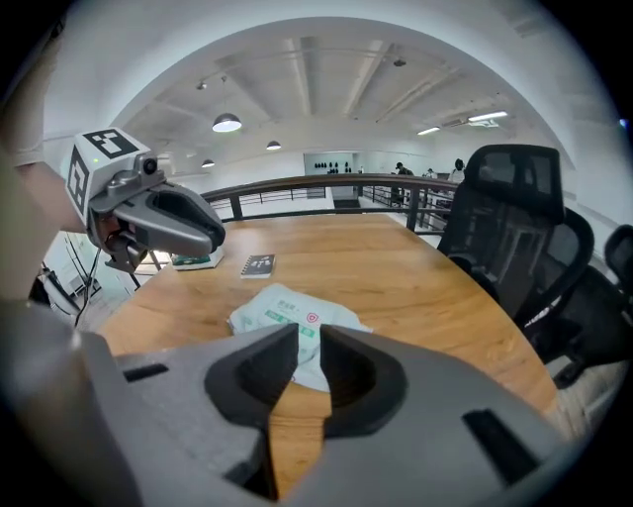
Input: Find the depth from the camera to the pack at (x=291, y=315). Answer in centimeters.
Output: 20.4 centimeters
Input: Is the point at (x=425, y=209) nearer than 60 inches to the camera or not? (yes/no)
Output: yes
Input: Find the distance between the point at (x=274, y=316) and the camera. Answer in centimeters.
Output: 20.4 centimeters
